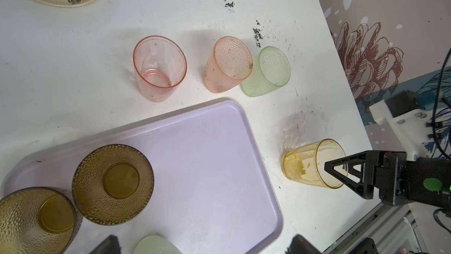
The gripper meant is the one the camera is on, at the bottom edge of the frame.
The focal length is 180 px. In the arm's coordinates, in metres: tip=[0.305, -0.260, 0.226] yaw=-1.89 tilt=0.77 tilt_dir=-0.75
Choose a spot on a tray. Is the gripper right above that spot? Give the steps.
Tray: pixel (198, 166)
Spot straight below the gripper: (154, 203)
Offset right in the image ~ 0.074 m
Offset up in the image ~ 0.057 m
Image right, in the arm's axes = (cos(yaw), sin(yaw)) = (cos(-1.89), sin(-1.89)) = (-0.314, -0.949)
Image up, in the arm's axes = (-sin(yaw), cos(yaw)) = (0.949, -0.314)
Move = offset right * image right + offset up * image up = 0.074 * (-0.314, -0.949) + 0.057 * (0.949, -0.314) = (0.031, -0.088) m
Target = tip + move = (0.305, -0.260) + (0.031, -0.088) = (0.336, -0.348) m
Distance to move = sqrt(0.031**2 + (-0.088)**2) = 0.093 m
Lined up (within 0.02 m)? 0.093 >= 0.02, so no
